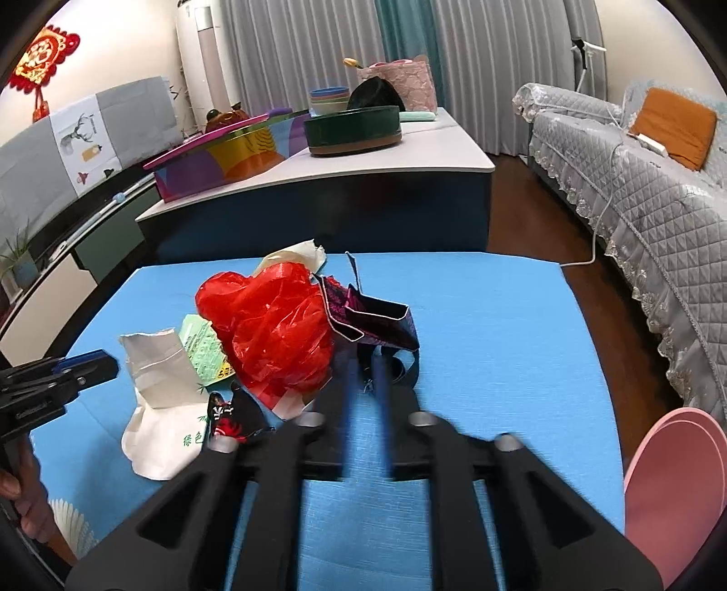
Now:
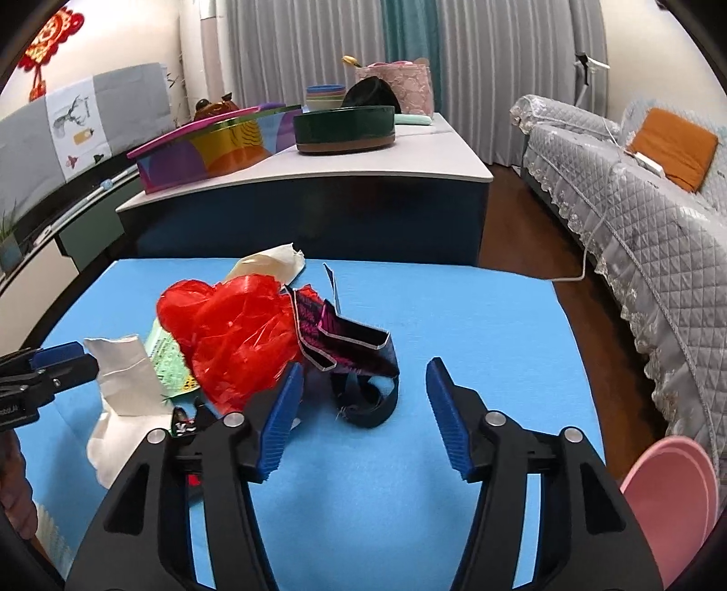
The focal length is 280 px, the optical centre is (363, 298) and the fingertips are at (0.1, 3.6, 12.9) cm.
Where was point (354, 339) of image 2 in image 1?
[377, 314]
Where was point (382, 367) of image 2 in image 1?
[403, 340]
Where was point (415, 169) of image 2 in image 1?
[422, 164]
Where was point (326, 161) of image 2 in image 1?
[338, 162]
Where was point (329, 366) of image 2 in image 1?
[357, 338]
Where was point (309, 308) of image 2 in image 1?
[335, 292]
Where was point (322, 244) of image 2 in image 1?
[339, 240]
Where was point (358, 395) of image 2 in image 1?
[383, 367]
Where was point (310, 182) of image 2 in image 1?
[324, 182]
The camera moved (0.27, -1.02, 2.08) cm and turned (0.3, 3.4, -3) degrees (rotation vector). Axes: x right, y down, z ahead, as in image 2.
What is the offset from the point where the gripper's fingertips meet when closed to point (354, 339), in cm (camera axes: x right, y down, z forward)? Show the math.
Match in image 1: (377, 314)
Lens distortion: small
Without the rotation = (377, 314) rotated by (-0.3, -3.4, 3) degrees = (359, 316)
Shift in y = 316 − 339 = -23 px
Pixels from centre = 316 − 298 = 18 px
Depth = (focal length × move down − pixels from centre × move ahead) / shift = (280 × (-1.02) − 18 × 2.08) / (-23) = (-285.6 − 37.44) / (-23) = -323.04 / (-23) = 14.0 cm
Right of the camera = (x − centre x) × depth / focal length = (354 − 363) × 14.0 / 280 = -0.5 cm
Down from the camera = (y − centre y) × depth / focal length = (339 − 298) × 14.0 / 280 = 2.0 cm
From the fingertips = (right, down, depth) − fingertips = (-0.5, 2.0, 14.0) − (0.1, 3.6, 12.9) = (-0.6, -1.6, 1.1) cm
If I closed now, would that point be between the fingertips? maybe
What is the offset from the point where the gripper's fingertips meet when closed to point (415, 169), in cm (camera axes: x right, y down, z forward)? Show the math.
Match in image 1: (422, 164)
Lens distortion: too large to triangulate
Estimated depth ≈ 24.6 cm
Right of the camera ≈ 5.0 cm
Down from the camera ≈ -12.4 cm
From the fingertips = (right, down, depth) − fingertips = (5.0, -12.4, 24.6) − (0.1, 3.6, 12.9) = (4.9, -16.0, 11.7) cm
If I closed now, would that point be between the fingertips? no
